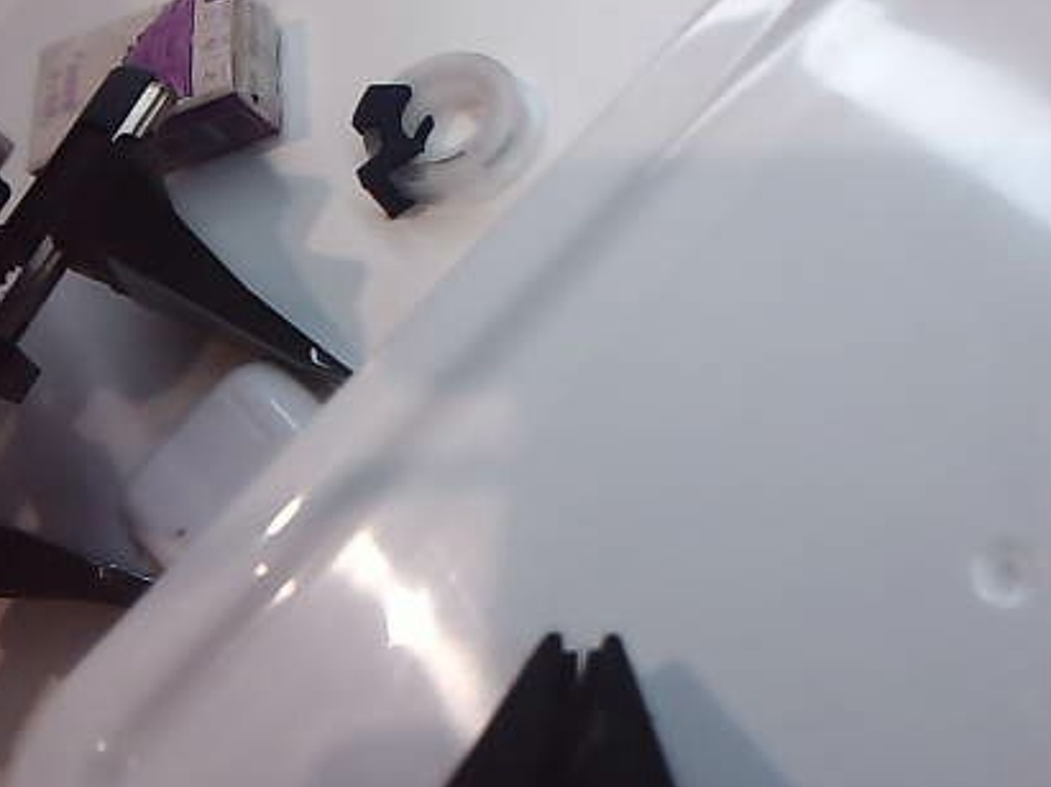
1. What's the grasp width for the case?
25 millimeters.
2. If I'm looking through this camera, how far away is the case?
307 millimeters.
